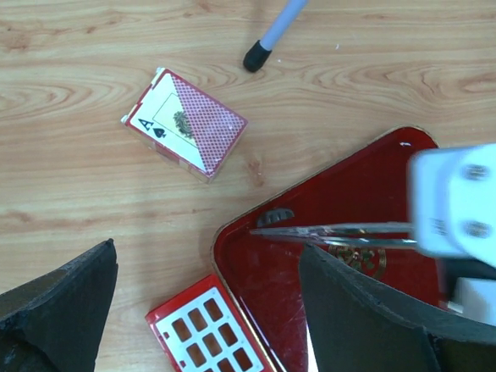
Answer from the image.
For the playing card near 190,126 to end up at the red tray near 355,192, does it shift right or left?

right

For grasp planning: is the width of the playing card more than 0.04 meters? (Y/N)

Y

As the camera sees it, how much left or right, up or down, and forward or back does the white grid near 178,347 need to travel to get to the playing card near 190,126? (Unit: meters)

right 0.007 meters / up 0.177 meters / forward 0.045 meters

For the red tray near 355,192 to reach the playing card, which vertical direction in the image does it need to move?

up

